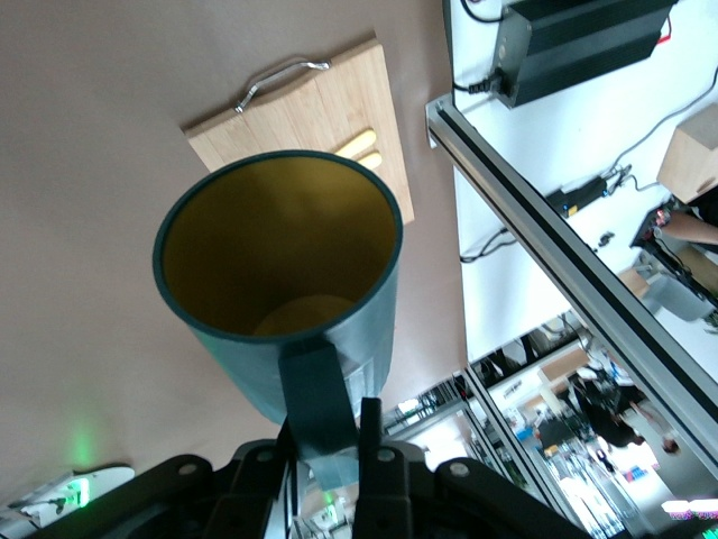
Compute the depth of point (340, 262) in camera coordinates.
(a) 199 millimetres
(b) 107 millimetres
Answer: a
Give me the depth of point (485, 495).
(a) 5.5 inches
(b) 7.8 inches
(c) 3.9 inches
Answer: c
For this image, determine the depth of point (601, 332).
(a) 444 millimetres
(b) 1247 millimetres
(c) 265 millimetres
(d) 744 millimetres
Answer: a
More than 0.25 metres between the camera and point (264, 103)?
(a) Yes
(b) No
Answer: a
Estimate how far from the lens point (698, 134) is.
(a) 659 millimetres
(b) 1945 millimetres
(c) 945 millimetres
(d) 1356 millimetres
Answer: c
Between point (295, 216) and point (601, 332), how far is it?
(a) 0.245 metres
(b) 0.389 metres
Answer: b
